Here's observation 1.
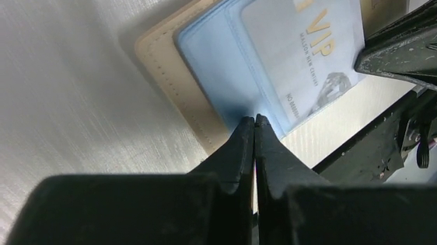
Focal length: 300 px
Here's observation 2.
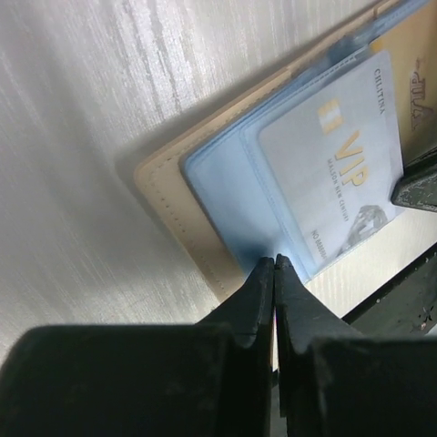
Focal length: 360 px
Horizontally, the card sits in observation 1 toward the right.
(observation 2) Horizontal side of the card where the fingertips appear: left
